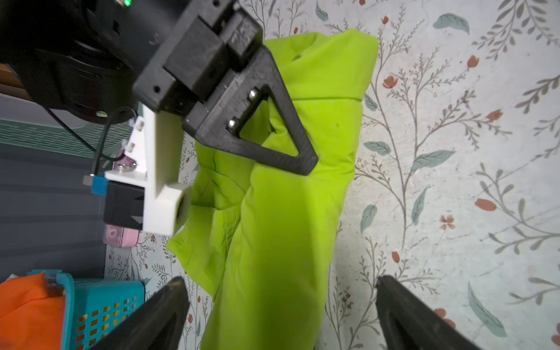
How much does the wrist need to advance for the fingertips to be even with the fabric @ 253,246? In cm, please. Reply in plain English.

The forward distance from the fingertips along the gripper's axis to the fabric @ 253,246 is 3.8 cm.

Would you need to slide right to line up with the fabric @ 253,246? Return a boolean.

false

